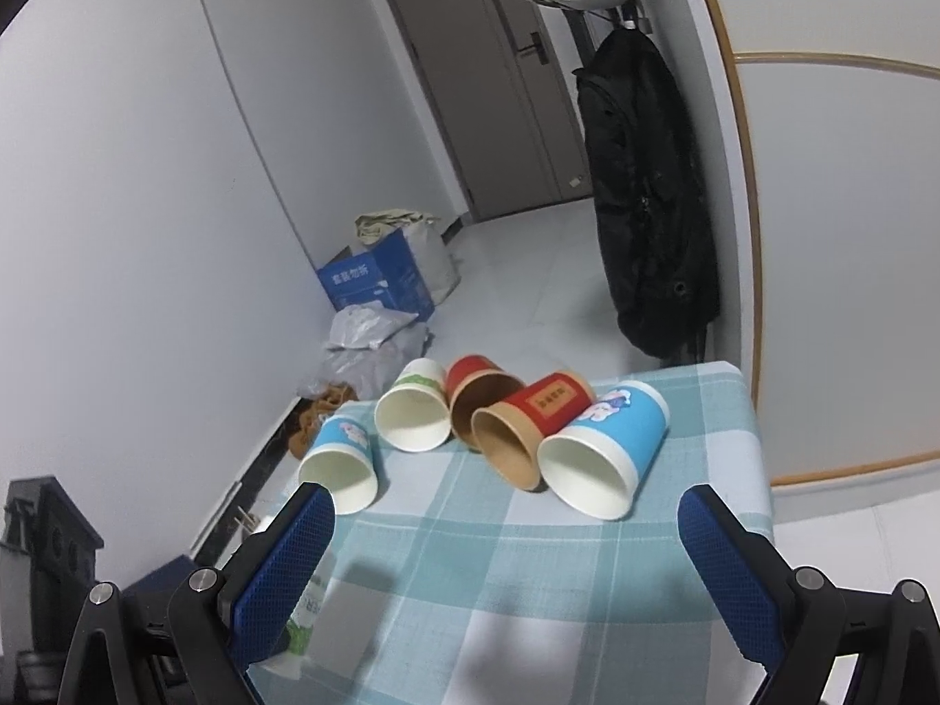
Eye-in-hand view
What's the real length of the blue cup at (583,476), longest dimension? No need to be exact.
about 4 inches
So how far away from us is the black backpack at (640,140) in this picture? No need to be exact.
about 17 inches
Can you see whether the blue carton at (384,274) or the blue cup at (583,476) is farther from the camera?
the blue carton
